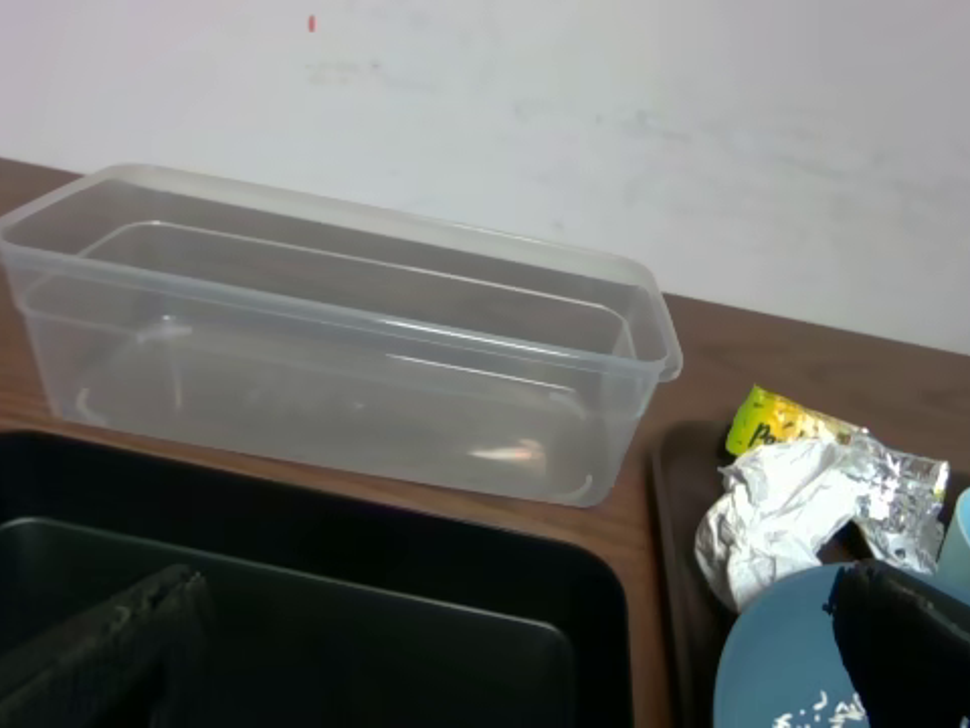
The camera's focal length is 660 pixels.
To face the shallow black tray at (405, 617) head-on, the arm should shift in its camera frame down.
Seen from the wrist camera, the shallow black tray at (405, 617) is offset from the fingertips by 4.8 cm left.
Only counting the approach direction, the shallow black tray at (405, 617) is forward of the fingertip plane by 13.0 cm.
